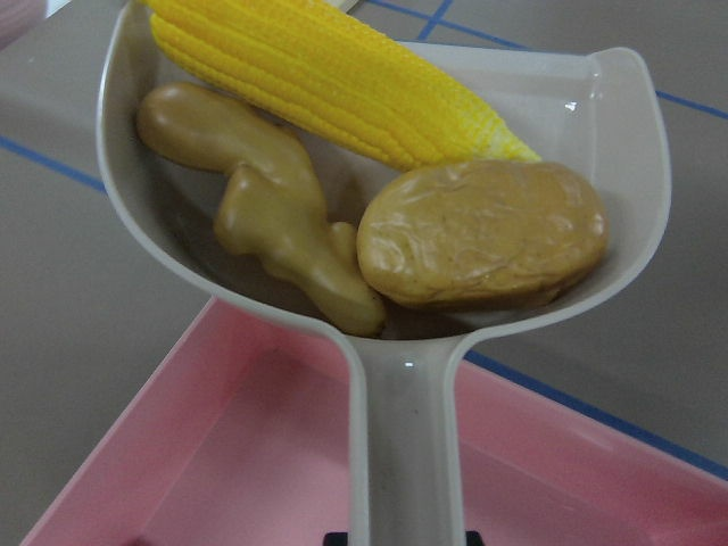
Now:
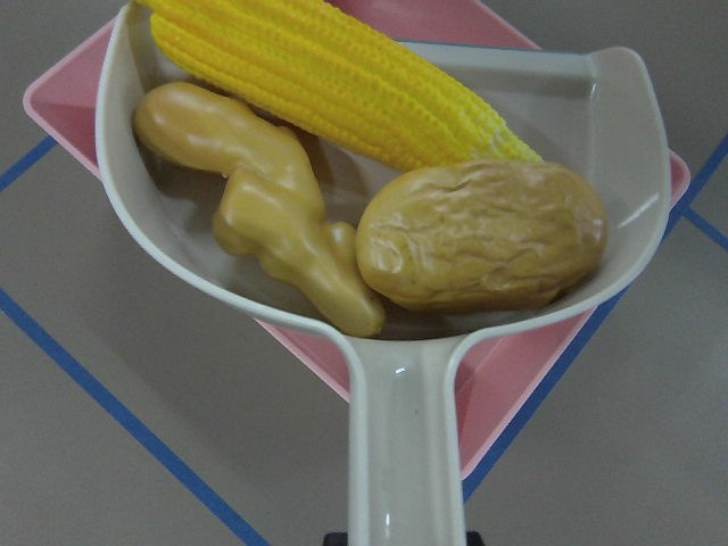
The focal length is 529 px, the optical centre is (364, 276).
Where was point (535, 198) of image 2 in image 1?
moved
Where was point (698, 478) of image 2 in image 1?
out of view
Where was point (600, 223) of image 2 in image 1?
moved
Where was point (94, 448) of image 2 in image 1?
out of view
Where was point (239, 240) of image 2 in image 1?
moved
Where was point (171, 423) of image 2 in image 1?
out of view
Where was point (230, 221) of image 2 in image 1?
moved
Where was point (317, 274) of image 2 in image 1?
moved
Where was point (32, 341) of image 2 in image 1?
out of view
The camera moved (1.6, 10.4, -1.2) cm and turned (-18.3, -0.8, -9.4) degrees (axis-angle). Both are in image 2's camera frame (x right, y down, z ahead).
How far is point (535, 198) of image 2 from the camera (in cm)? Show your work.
Match in image 1: it moved, so can't triangulate
Depth by eye ≈ 17.8 cm
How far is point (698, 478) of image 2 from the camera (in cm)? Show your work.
Match in image 1: out of view, so can't triangulate
Depth by eye ≈ 37.7 cm
